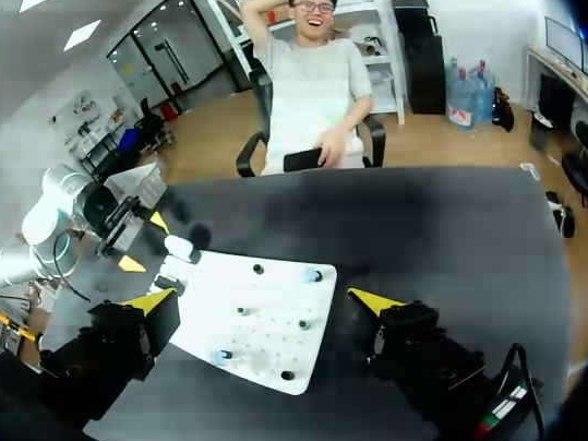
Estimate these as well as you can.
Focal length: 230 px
nearer of the point at (303, 350) and the point at (121, 86): point at (303, 350)
farther item, the point at (159, 67) vs the point at (306, 79): point at (159, 67)
distance camera to the point at (253, 346) (cm): 23.8
